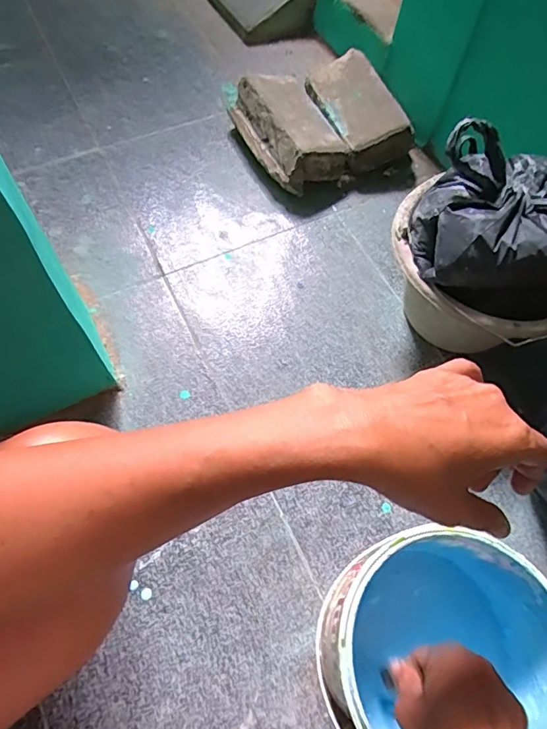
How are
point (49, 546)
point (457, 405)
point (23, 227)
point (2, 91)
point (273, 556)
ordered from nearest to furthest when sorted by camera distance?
point (49, 546)
point (457, 405)
point (23, 227)
point (273, 556)
point (2, 91)

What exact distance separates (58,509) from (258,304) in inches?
20.89

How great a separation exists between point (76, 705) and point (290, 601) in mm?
238

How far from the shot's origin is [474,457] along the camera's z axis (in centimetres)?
23.2

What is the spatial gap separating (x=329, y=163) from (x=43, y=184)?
481mm

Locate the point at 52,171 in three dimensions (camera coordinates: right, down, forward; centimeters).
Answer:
(-38.0, -33.1, 82.3)

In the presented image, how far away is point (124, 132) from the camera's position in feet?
2.828

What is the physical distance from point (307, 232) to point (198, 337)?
0.257 meters

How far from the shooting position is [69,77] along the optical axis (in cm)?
90.7

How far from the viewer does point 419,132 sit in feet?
2.721

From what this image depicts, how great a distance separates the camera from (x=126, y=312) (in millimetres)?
697

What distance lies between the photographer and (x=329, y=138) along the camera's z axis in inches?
30.68

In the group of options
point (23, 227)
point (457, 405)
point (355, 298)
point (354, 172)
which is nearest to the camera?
point (457, 405)

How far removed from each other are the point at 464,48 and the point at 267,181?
1.132 ft

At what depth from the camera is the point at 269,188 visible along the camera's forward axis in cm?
81.0

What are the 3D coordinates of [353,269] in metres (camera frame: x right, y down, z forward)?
(0.124, -0.146, 0.742)

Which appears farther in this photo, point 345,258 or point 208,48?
point 208,48

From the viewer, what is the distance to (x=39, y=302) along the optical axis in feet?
1.570

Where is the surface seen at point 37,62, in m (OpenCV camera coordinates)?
(-0.465, -0.593, 0.943)

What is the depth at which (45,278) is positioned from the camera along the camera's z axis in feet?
1.503

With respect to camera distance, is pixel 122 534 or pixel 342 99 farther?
pixel 342 99

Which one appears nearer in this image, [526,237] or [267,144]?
[526,237]

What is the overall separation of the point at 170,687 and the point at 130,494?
397 millimetres
